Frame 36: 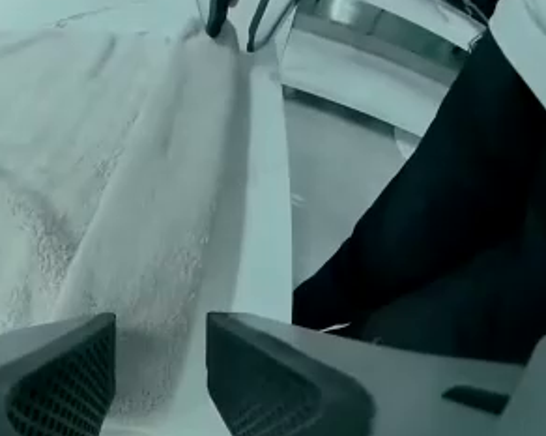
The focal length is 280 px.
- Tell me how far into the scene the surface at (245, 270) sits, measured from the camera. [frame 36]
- approx. 16.2 centimeters
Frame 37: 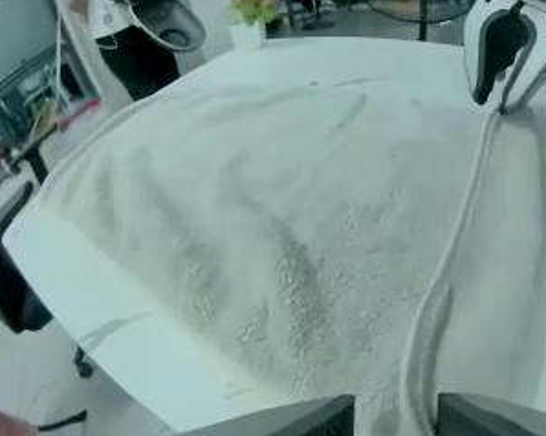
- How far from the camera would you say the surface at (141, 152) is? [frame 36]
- approx. 16.4 centimeters
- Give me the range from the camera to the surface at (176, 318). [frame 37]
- approx. 17.8 centimeters
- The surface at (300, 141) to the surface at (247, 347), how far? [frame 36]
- approx. 128.5 centimeters
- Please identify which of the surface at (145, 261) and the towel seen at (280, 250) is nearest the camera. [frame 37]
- the towel seen at (280, 250)
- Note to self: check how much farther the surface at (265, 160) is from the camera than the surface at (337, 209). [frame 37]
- approx. 8.0 centimeters
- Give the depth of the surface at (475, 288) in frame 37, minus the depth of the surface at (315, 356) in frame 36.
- 3.2 centimeters
